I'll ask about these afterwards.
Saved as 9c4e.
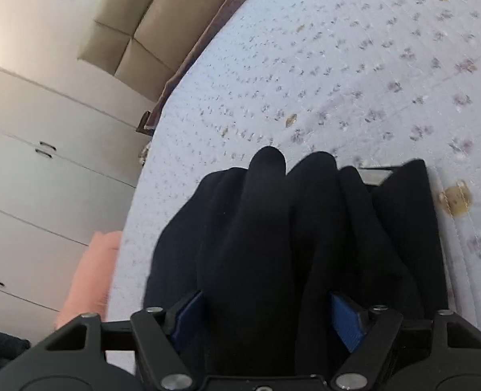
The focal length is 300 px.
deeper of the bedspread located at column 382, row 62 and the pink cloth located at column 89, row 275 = pink cloth
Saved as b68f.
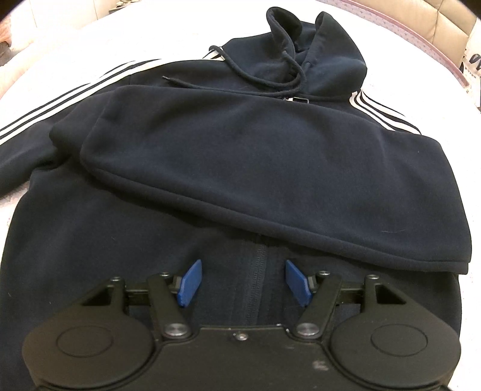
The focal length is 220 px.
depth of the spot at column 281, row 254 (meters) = 0.139
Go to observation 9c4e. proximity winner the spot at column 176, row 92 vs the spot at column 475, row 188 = spot at column 475, row 188
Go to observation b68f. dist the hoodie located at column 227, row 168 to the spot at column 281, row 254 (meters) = 0.067
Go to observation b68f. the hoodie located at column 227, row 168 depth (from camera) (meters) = 0.148
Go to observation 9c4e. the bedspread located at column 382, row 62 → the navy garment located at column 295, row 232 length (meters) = 0.228
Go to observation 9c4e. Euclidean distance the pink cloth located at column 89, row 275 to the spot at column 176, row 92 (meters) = 0.900
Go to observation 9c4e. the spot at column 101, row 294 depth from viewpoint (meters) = 1.066
